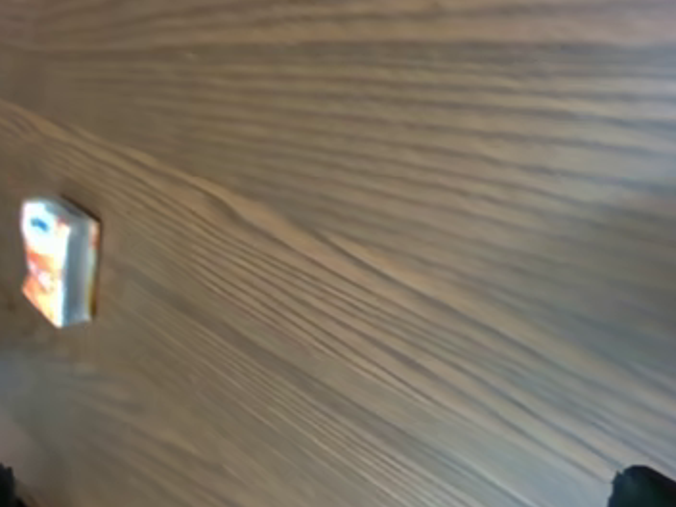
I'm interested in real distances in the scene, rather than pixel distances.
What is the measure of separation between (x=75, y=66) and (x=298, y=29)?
0.18 m

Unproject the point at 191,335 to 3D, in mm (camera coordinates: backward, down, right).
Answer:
(-359, 48, -86)

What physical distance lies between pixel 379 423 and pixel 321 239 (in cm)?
8.9

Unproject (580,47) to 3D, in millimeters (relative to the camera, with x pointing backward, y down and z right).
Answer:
(-210, -68, 79)

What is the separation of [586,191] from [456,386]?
0.309 feet

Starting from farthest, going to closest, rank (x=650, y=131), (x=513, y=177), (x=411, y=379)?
1. (x=411, y=379)
2. (x=513, y=177)
3. (x=650, y=131)

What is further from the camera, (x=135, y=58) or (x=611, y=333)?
(x=135, y=58)

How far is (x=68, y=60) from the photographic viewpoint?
0.39 m

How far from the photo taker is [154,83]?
342mm

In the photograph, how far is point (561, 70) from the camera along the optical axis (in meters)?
0.21

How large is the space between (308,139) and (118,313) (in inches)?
7.76

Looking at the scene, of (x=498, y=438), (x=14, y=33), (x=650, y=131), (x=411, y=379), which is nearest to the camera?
(x=650, y=131)

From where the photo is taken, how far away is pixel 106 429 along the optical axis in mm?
436

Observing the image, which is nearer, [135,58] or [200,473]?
[135,58]

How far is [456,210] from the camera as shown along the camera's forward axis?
0.24 m

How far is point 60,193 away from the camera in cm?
41.8

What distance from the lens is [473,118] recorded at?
235mm

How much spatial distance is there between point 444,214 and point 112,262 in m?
0.24

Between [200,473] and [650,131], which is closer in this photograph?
[650,131]

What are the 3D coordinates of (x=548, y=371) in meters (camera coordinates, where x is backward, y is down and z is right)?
(-0.233, 0.044, 0.078)

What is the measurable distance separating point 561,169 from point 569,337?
2.35 inches

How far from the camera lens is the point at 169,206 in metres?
0.35

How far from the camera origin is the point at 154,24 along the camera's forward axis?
1.094 feet
